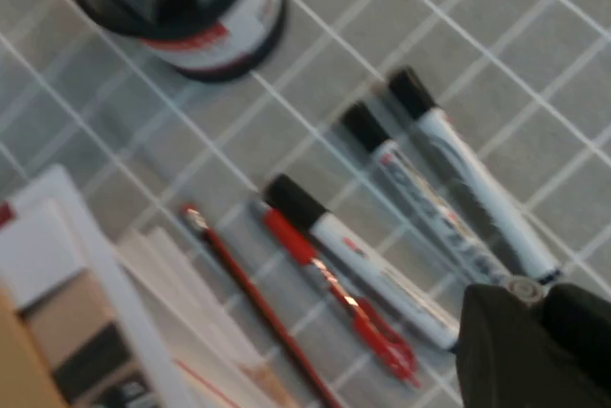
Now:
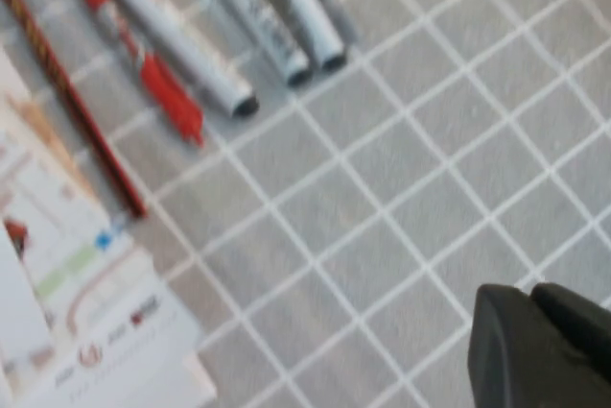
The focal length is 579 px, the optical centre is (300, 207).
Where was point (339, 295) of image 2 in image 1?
out of view
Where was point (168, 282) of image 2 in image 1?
out of view
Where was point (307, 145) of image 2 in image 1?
hidden
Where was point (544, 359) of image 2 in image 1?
on the gripper
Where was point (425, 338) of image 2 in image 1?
out of view
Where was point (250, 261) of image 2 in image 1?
out of view
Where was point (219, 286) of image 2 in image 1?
out of view
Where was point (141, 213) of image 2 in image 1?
out of view
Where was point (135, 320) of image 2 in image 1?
out of view
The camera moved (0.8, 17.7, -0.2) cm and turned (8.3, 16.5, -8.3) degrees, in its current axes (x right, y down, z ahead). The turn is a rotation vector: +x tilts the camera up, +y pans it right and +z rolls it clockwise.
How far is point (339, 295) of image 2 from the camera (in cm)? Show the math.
Same point in image 1: out of view, so can't triangulate
Depth ≈ 30.4 cm
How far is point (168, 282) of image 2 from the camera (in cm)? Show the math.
Same point in image 1: out of view, so can't triangulate
Depth ≈ 29.3 cm
